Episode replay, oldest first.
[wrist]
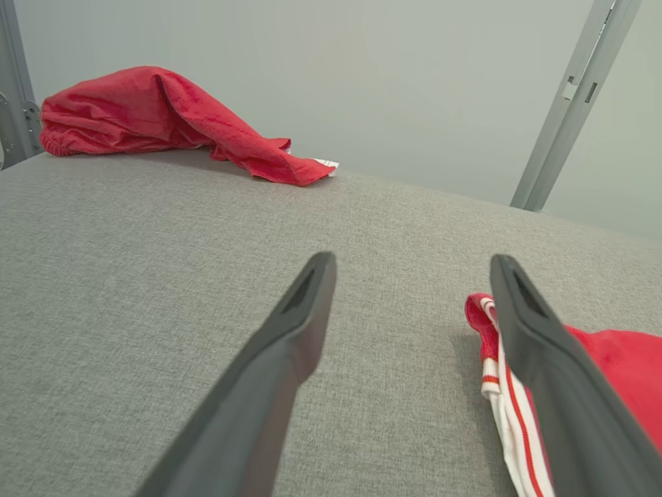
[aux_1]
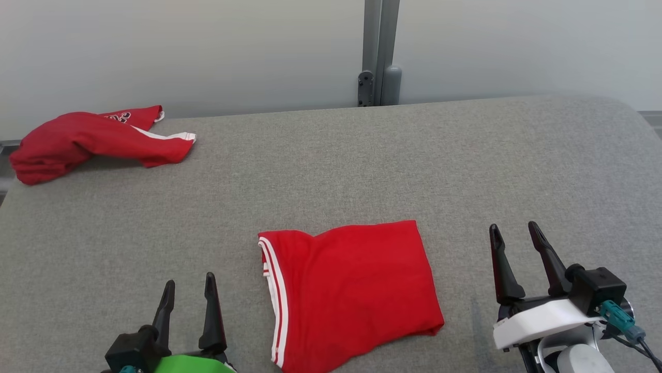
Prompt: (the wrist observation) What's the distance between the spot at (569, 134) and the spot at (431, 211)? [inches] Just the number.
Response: 18.1

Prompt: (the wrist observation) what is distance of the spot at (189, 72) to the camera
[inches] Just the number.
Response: 28.6

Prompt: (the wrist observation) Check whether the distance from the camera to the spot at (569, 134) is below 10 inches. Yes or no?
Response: no

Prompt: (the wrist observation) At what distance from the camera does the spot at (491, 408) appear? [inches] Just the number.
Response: 8.2

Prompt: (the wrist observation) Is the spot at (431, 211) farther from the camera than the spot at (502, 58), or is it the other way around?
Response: spot at (502, 58)

